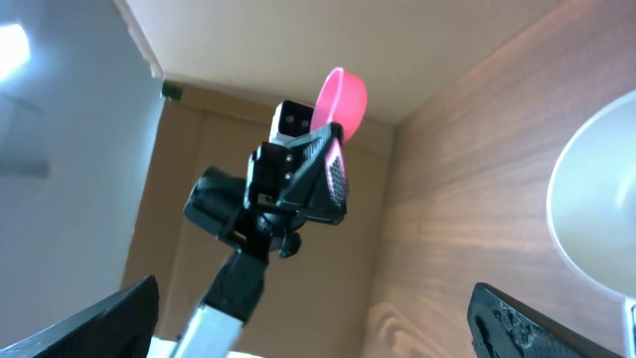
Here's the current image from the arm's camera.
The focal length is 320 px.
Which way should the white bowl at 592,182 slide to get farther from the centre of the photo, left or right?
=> right
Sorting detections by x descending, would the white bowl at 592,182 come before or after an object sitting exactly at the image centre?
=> before
